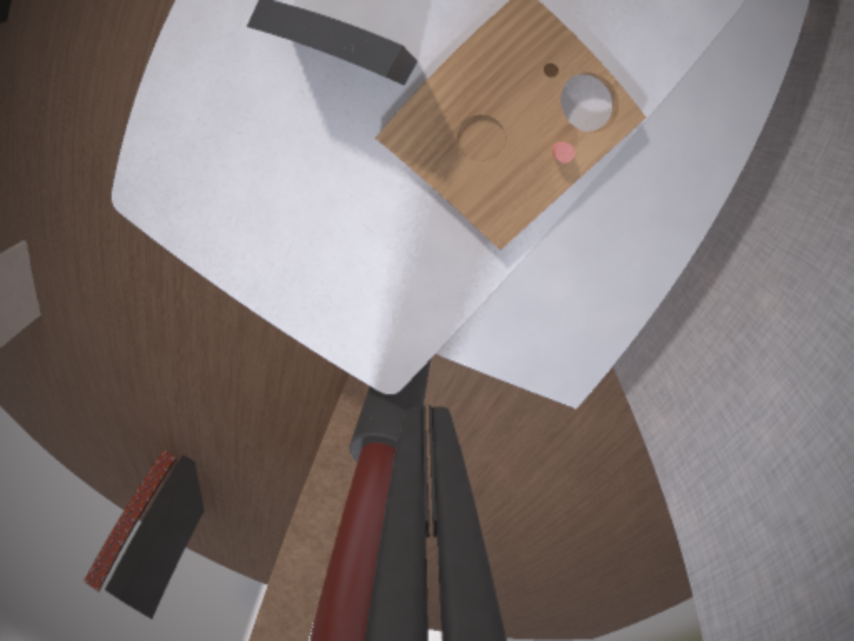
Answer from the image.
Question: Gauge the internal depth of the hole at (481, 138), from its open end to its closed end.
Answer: 4 millimetres

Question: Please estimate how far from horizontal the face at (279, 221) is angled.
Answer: 0°

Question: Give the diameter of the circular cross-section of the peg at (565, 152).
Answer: 16 millimetres

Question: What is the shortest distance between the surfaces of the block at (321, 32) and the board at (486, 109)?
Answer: 13 millimetres

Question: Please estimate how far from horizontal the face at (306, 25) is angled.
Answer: 0°

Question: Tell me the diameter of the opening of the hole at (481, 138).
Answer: 39 millimetres

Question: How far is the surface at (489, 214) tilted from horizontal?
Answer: 0°

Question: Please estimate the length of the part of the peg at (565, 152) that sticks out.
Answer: 13 millimetres

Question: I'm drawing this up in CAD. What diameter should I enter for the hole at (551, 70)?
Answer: 13 millimetres

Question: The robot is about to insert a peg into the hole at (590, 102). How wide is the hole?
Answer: 50 millimetres

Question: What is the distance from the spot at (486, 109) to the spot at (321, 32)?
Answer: 137 millimetres

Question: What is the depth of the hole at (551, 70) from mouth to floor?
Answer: 8 millimetres

